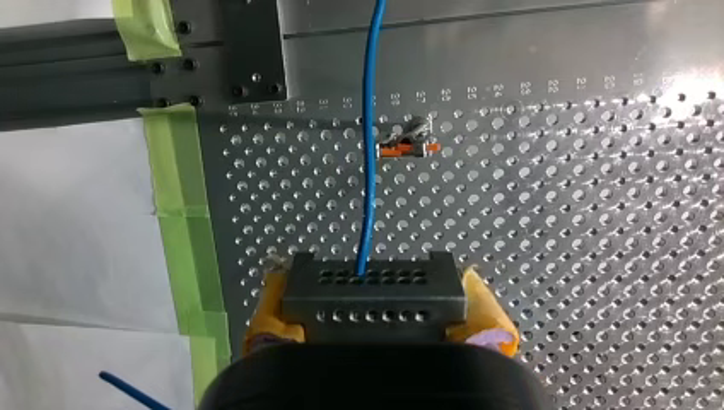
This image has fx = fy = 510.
**From this vantage point, how far off is the surface at 670,205?**
15.7 inches

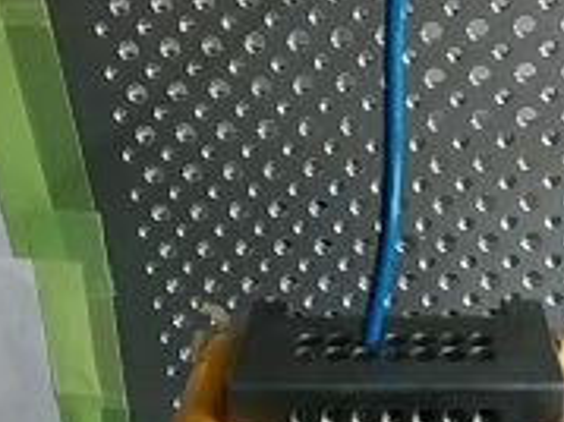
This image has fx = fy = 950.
**From this vantage point, how far off is the surface at 1,7?**
17.9 inches

